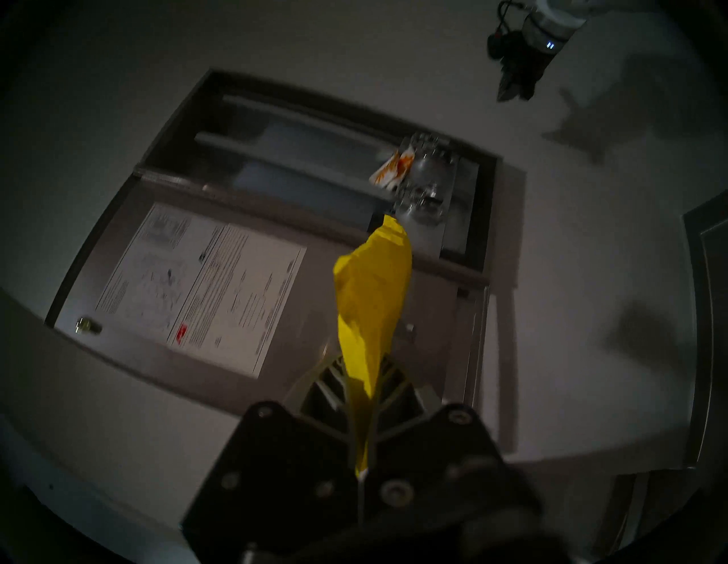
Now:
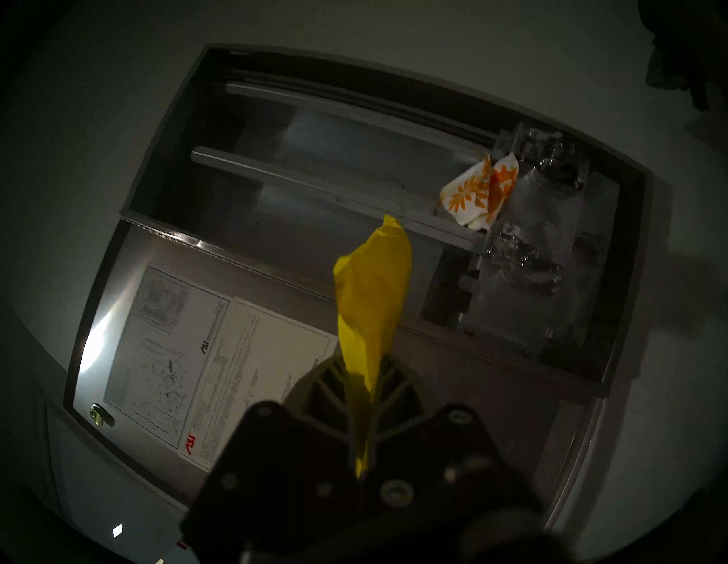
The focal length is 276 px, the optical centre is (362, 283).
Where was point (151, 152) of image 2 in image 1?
[166, 129]
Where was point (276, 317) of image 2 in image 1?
[261, 236]
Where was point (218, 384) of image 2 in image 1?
[213, 282]
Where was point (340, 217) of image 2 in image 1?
[300, 192]
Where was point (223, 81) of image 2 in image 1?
[218, 93]
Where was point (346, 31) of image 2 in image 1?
[306, 76]
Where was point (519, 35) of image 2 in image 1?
[419, 85]
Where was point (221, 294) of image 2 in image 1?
[217, 222]
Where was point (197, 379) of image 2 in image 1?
[194, 280]
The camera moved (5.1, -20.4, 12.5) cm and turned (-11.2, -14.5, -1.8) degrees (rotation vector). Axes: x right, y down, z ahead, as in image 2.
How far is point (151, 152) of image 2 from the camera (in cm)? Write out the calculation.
Match in image 1: (166, 129)
Lens distortion: too large to triangulate
Depth by eye: about 33.0 cm
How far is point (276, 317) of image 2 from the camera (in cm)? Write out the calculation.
Match in image 1: (261, 236)
Lens distortion: small
With the camera's turn undone = (261, 236) rotated by (11.2, 14.5, 1.8) degrees = (334, 180)
Parallax in y = 180 - 317 = -137 px
Pixels from centre = 180 - 283 = -103 px
Depth = (focal length * move down - pixels from centre * move ahead) / parallax = (276 * (-20.4) - (-103) * 12.5) / (-137) = (-5630.4 - (-1287.5)) / (-137) = -4342.9 / (-137) = 31.7 cm
